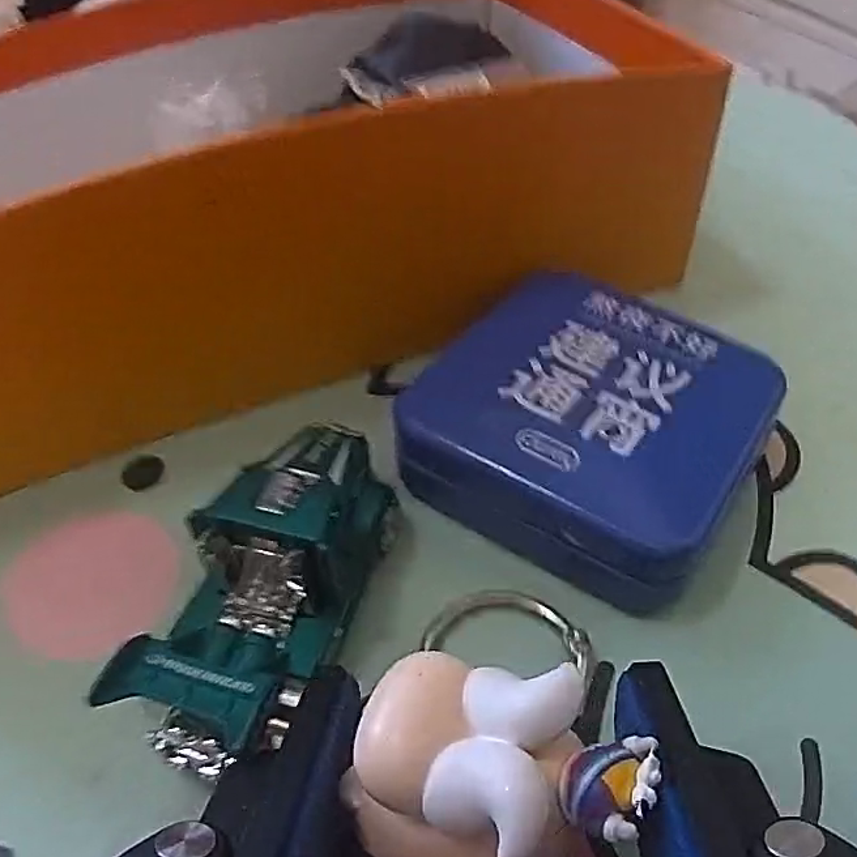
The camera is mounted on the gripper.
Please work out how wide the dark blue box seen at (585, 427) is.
approx. 61 mm
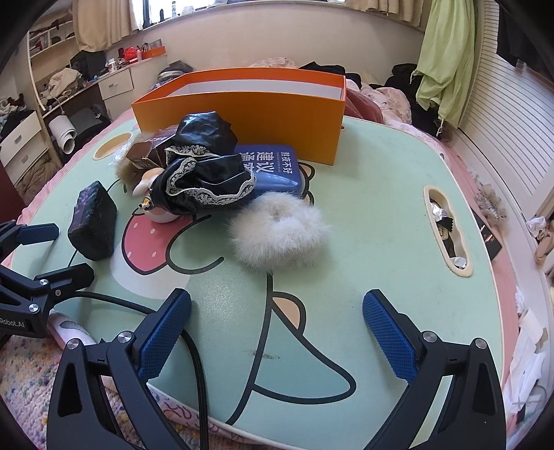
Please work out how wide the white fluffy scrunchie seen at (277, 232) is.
approx. 53 mm
